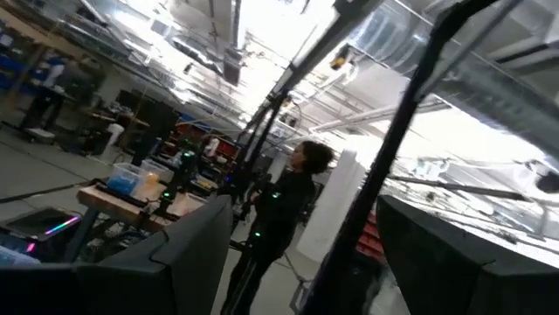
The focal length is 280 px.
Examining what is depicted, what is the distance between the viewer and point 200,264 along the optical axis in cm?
7.5

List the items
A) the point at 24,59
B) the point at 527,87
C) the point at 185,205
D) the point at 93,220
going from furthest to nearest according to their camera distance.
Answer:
the point at 24,59 → the point at 527,87 → the point at 185,205 → the point at 93,220

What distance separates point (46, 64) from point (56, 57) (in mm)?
199

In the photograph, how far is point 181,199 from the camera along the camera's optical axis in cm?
196.9

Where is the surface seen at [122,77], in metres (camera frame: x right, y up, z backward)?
(-2.990, 1.551, -5.293)

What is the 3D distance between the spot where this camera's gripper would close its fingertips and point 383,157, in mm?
602

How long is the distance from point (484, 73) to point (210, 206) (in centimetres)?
274.8

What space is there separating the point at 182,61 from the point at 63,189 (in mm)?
2924

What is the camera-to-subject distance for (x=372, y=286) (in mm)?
2048

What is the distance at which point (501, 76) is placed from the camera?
7.369 feet

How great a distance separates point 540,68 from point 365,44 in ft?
4.348

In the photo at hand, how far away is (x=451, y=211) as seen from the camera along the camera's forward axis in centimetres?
478.2

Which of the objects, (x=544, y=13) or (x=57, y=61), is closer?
(x=544, y=13)

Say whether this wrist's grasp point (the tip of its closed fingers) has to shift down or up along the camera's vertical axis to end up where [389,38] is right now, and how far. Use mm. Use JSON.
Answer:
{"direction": "up", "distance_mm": 959}

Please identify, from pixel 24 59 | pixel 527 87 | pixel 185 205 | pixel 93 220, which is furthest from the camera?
pixel 24 59

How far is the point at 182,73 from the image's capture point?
5260 millimetres

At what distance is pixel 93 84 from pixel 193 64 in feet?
6.203

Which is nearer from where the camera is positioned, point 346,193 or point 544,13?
point 544,13

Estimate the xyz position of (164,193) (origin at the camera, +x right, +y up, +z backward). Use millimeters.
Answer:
(-707, -206, -1710)

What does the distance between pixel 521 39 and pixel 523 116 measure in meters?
0.722

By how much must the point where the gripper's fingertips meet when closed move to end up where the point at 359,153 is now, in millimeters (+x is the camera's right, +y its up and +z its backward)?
(1399, 132, -4997)

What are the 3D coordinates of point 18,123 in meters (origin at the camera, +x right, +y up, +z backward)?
(-4.525, 0.619, -4.824)

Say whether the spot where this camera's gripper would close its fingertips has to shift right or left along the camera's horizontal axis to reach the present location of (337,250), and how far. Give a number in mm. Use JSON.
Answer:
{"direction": "right", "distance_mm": 121}

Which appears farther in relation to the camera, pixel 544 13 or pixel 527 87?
pixel 527 87

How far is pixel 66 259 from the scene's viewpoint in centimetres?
154.7

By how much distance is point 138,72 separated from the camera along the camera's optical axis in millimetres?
5273

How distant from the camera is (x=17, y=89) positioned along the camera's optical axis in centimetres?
479.9
